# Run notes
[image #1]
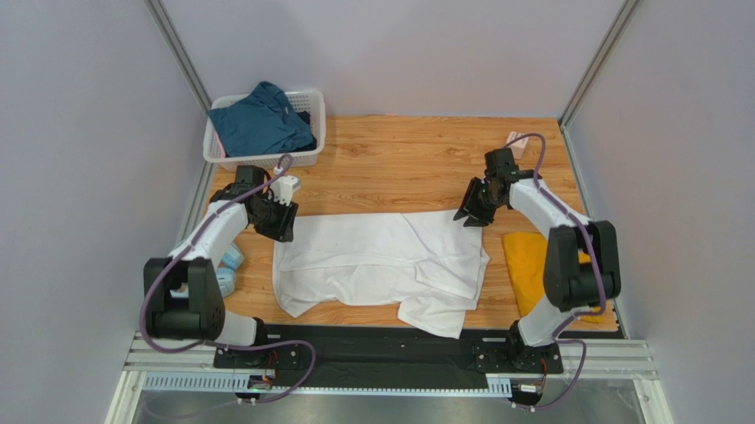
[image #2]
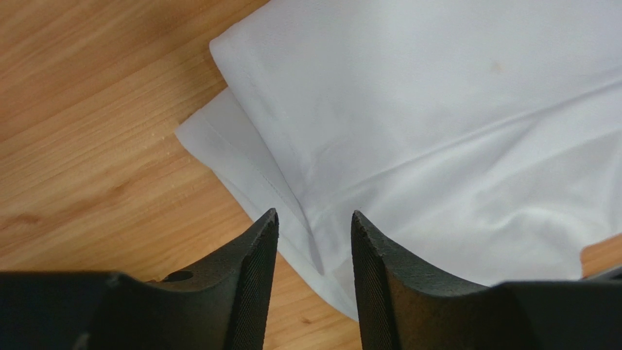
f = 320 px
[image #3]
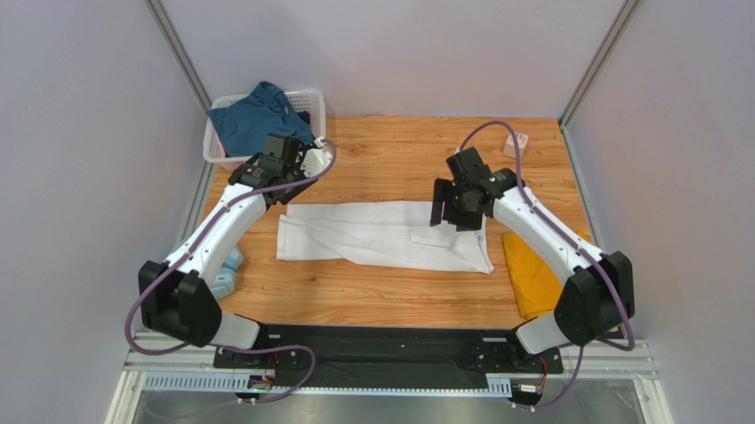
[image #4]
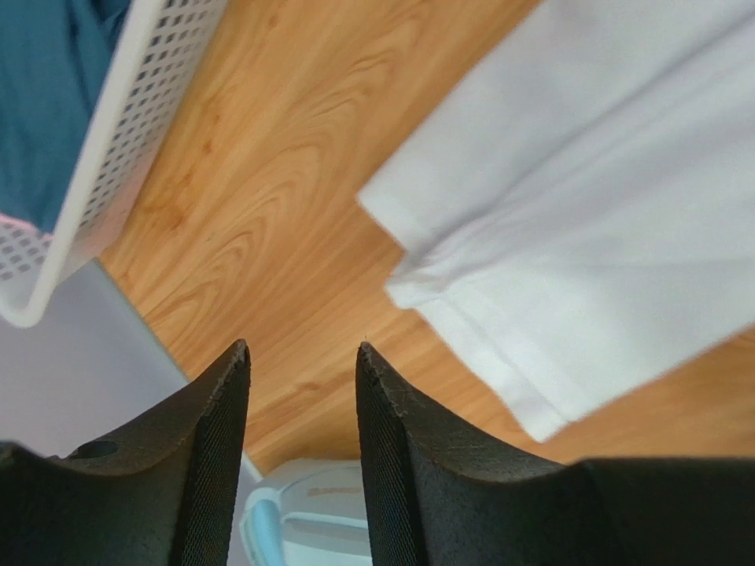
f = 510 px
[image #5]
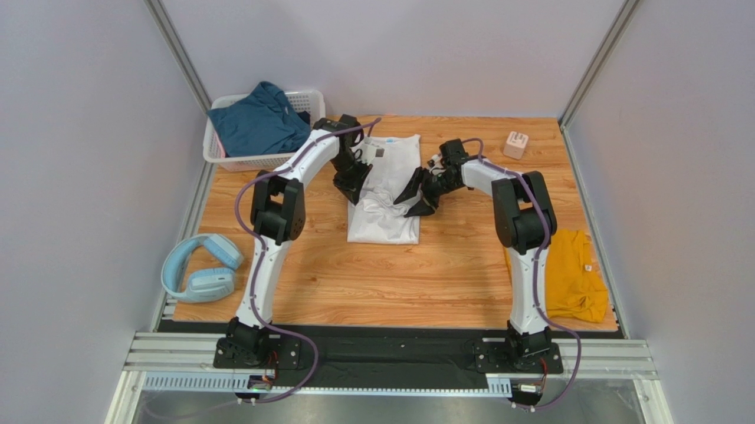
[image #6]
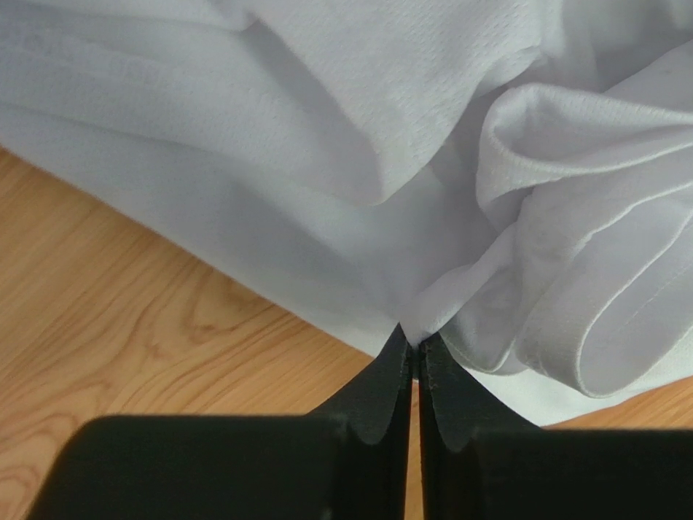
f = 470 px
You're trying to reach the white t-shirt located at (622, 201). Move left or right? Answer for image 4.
right
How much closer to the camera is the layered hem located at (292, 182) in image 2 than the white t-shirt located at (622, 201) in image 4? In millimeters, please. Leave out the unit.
47
